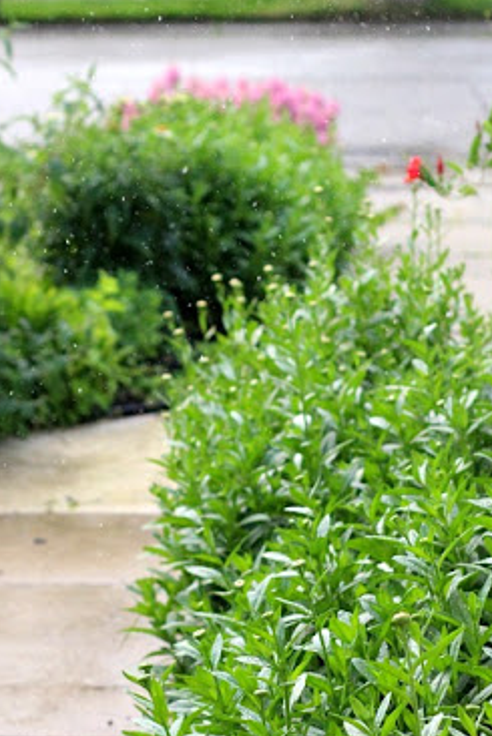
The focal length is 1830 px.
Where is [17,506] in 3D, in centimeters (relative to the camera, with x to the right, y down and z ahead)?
(-67, 40, 531)

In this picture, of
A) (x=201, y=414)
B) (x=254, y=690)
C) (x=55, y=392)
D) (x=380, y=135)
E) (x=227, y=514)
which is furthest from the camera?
(x=380, y=135)

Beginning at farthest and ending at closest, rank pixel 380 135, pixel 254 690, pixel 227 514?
pixel 380 135 > pixel 227 514 > pixel 254 690

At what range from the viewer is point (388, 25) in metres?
16.8

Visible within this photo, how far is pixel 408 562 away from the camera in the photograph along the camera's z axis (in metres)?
2.72

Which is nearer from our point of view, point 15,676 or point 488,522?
point 488,522

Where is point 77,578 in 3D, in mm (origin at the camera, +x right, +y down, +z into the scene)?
(-441, 552, 4769)

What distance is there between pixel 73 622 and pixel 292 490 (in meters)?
1.32

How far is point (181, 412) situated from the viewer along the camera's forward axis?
426cm

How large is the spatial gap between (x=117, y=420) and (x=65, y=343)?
1.05 ft

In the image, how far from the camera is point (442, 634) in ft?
8.17

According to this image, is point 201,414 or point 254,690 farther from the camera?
point 201,414

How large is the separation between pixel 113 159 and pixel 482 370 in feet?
10.3

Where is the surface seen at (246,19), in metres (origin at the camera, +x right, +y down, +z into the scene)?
(0.00, -3.33, 17.51)

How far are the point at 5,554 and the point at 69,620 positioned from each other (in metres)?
0.49

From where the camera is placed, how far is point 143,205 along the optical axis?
6829 mm

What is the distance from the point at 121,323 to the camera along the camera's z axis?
643 centimetres

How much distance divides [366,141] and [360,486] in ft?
28.1

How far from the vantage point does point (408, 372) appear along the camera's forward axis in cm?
410

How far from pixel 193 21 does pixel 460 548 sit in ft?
48.2

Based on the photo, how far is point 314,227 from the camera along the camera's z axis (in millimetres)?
6320

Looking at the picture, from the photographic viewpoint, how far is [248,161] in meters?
7.03
